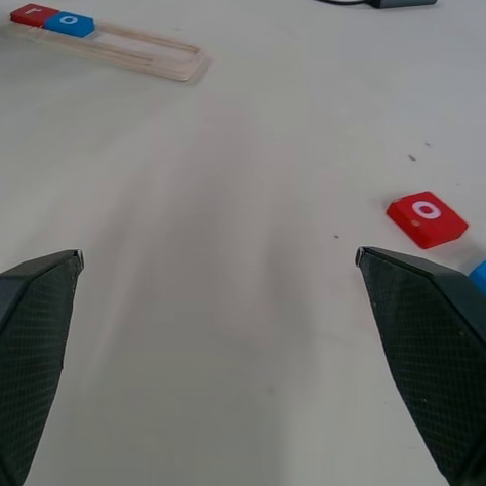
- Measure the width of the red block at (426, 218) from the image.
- 3.2 cm
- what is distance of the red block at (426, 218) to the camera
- 21.2 cm
